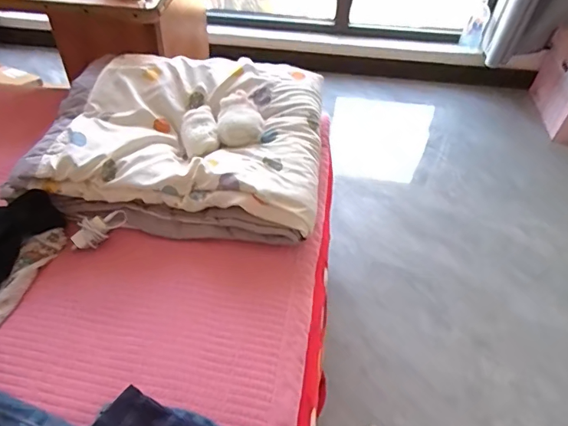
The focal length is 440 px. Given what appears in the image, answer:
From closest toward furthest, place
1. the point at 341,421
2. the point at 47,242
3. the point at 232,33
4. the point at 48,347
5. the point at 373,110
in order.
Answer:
the point at 48,347
the point at 47,242
the point at 341,421
the point at 232,33
the point at 373,110

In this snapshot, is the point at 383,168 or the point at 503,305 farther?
the point at 383,168

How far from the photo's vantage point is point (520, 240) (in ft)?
4.75

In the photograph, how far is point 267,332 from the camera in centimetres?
67.4

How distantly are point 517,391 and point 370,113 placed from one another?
1.54m

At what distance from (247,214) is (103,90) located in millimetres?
418

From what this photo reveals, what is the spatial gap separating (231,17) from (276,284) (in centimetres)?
166.7

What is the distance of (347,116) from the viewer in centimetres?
240.0

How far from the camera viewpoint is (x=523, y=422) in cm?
115.1

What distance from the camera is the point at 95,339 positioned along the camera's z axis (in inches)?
25.76

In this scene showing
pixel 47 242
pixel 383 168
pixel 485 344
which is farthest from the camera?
pixel 383 168

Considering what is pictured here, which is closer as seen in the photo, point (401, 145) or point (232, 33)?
point (232, 33)

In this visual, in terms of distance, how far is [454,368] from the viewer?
3.976 ft

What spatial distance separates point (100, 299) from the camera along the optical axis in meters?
0.71

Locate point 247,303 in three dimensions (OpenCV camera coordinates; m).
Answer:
(-0.060, 0.144, 0.706)

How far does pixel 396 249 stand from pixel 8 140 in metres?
1.17

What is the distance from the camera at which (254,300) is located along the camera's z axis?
707 millimetres

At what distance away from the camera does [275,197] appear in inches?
28.79

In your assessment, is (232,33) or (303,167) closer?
(303,167)

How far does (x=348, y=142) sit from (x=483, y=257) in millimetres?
1240

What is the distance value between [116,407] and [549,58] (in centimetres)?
225.4

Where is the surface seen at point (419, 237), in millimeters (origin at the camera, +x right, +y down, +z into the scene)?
(443, 82, 1495)

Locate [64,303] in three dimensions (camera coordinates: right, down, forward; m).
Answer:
(-0.357, 0.147, 0.691)
